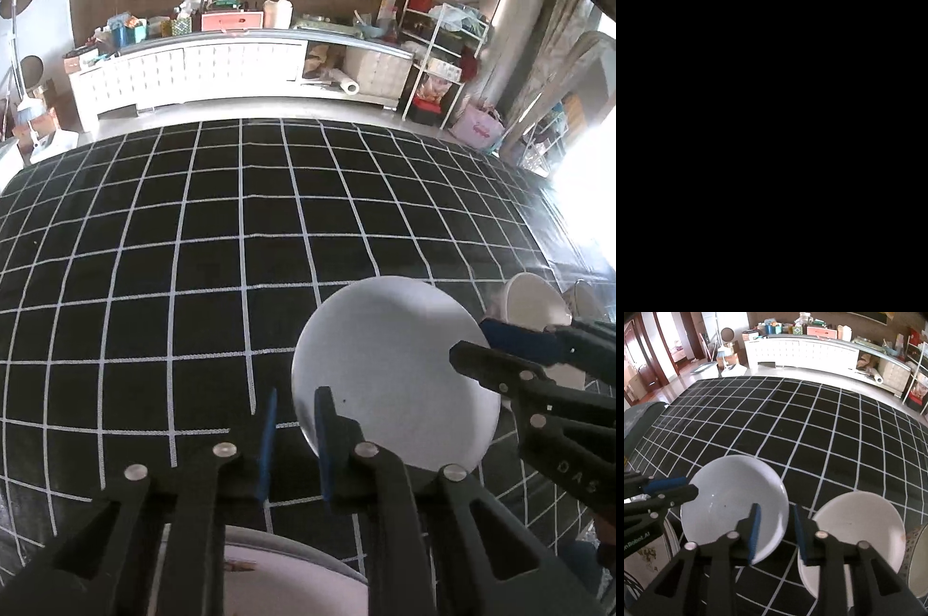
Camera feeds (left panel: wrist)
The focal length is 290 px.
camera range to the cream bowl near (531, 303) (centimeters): 18.7
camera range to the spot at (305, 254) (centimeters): 22.0
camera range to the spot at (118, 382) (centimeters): 15.1
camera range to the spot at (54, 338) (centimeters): 15.2
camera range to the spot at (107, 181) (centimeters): 23.0
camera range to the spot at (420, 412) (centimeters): 14.6
